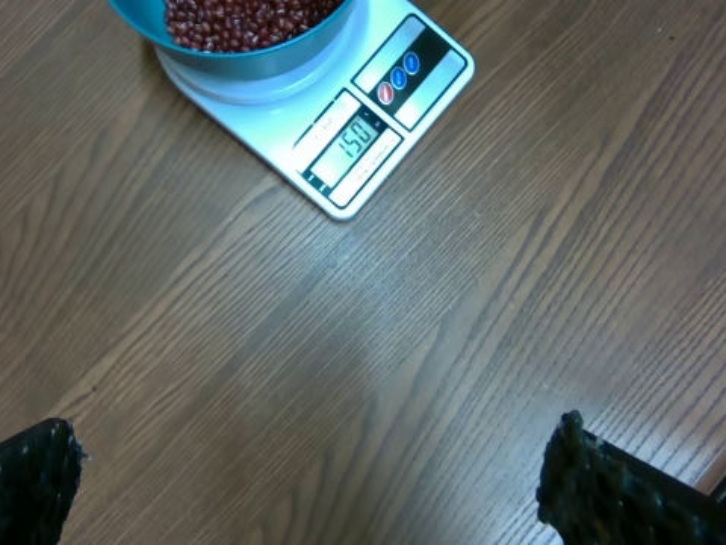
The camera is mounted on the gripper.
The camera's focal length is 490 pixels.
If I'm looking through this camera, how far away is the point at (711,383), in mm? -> 353mm
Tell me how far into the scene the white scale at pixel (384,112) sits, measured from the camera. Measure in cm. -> 34.6cm
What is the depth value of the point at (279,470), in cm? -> 33.1cm
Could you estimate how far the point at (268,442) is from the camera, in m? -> 0.333m
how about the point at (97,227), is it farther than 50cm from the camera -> no
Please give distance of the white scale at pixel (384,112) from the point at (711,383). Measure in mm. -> 290mm
